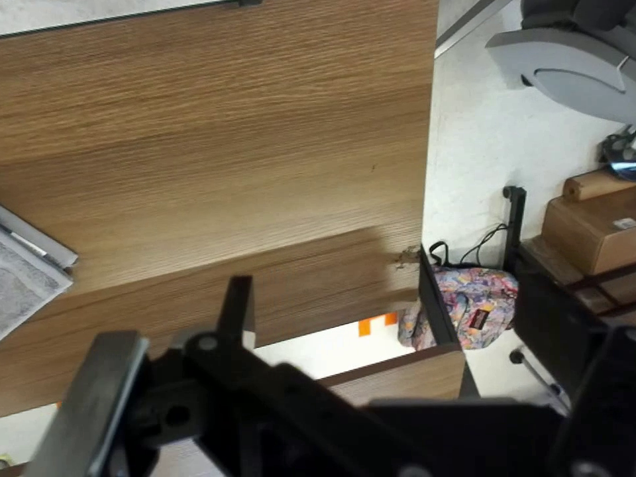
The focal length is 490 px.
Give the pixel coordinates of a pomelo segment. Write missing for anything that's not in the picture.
missing

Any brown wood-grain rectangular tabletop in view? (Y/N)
Y.

